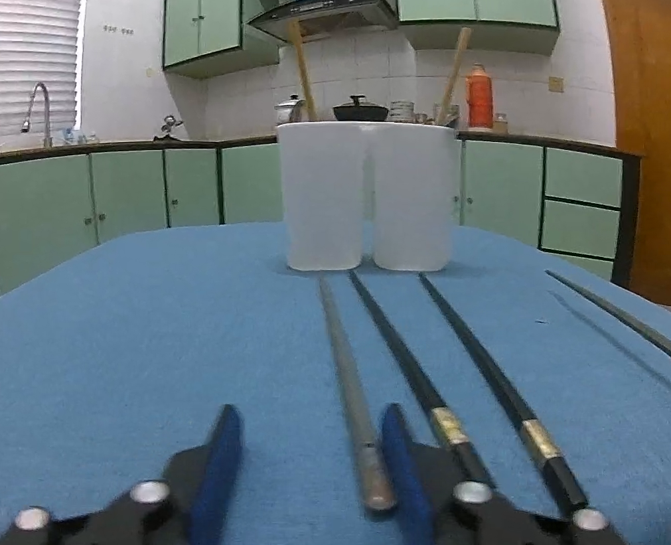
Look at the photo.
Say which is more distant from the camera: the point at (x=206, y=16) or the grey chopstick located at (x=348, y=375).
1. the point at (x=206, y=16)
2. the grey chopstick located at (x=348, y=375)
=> 1
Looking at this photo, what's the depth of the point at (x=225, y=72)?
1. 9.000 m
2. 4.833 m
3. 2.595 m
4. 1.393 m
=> 3
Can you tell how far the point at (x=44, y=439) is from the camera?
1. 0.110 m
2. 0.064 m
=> 1
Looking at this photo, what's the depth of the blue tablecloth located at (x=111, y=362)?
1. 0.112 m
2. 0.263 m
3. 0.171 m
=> 3
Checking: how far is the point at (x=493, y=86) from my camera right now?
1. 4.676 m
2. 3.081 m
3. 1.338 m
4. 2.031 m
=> 4
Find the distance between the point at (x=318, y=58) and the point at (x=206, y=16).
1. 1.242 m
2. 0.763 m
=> 2
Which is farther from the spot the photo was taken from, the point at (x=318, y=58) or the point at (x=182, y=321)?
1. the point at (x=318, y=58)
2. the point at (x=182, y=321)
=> 1
